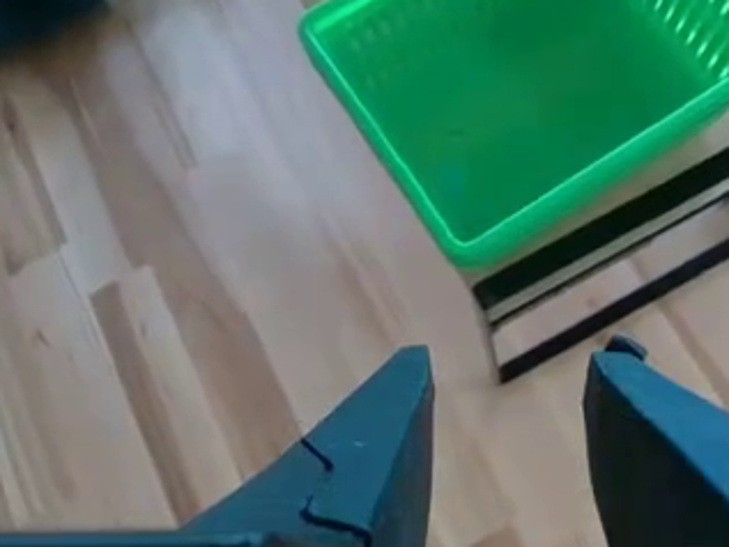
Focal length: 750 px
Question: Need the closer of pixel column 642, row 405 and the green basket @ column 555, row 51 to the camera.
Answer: Going with pixel column 642, row 405.

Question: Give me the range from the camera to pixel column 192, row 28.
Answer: It's about 554 millimetres away.

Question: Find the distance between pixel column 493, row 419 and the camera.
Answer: Approximately 436 millimetres.

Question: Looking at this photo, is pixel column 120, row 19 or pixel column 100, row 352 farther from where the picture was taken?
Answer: It would be pixel column 120, row 19.

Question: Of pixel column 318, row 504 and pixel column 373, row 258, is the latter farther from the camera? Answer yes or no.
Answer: yes

